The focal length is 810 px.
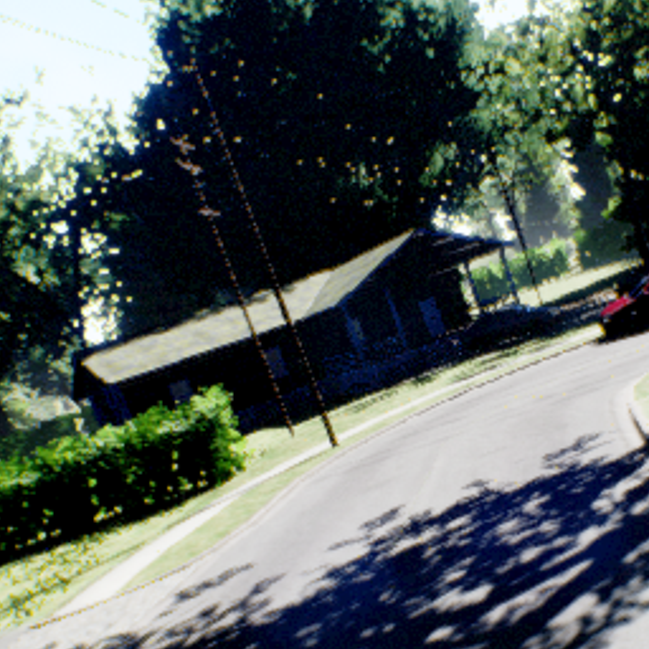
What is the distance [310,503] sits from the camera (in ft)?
60.8

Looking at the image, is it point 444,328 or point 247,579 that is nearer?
point 247,579

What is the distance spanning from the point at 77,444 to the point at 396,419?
36.8 feet

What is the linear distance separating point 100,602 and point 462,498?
7.50 m

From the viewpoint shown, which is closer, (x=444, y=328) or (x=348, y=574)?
(x=348, y=574)

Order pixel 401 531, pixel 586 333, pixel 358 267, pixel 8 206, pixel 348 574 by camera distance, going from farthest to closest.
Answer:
pixel 8 206, pixel 358 267, pixel 586 333, pixel 401 531, pixel 348 574

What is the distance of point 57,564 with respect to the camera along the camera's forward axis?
2316 cm

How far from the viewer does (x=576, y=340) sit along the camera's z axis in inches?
1139

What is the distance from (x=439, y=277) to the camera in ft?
157

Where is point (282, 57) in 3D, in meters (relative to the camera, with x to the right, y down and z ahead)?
(-2.23, -16.97, 55.77)

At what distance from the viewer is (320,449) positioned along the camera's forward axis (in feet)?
83.7

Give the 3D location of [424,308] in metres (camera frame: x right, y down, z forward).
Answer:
(6.02, -0.80, 47.18)

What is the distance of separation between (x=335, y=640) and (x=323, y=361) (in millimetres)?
34222

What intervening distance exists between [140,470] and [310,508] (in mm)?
11990

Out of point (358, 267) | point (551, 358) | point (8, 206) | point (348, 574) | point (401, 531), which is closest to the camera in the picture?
point (348, 574)

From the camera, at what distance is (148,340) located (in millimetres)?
43950

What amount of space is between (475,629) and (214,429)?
1899 centimetres

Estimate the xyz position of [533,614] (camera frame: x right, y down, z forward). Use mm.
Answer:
(2263, 3145, 8249)

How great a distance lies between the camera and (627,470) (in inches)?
472

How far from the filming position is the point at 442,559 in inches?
440

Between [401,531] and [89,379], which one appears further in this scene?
[89,379]

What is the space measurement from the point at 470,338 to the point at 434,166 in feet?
80.1

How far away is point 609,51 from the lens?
48602mm
